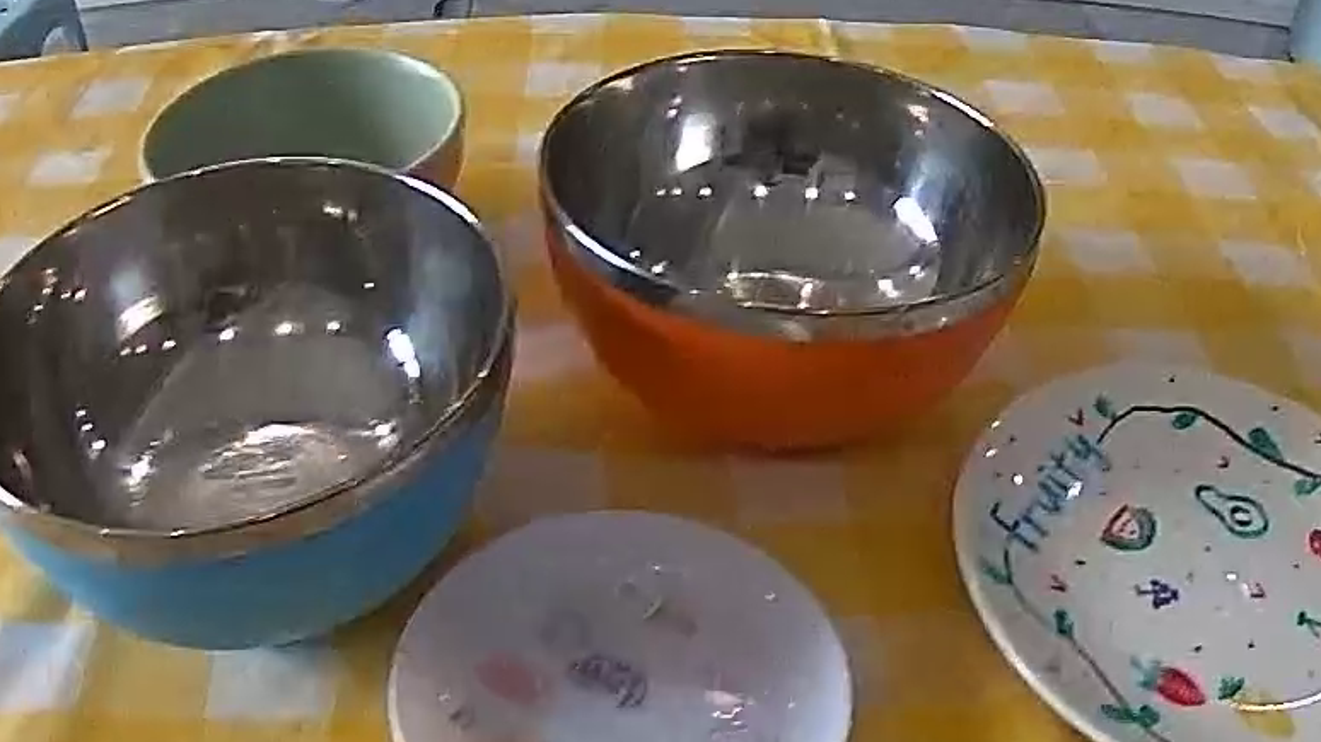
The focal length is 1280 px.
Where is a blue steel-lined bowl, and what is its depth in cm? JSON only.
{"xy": [231, 410], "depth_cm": 26.6}
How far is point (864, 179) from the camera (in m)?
0.334
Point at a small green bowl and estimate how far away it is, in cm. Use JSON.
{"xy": [308, 115], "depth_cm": 35.7}
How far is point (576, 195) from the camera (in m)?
0.300
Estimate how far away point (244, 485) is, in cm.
25.6
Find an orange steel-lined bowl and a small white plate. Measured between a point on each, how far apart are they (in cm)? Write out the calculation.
Orange steel-lined bowl: at (794, 248), depth: about 32.9 cm
Small white plate: at (623, 683), depth: about 26.8 cm
Offset in the image plane: about 11.1 cm
Depth offset = 32.9 - 26.8 = 6.1 cm
Total distance = sqrt(offset in the image plane^2 + depth offset^2) = sqrt(11.1^2 + 6.1^2) = 12.7 cm
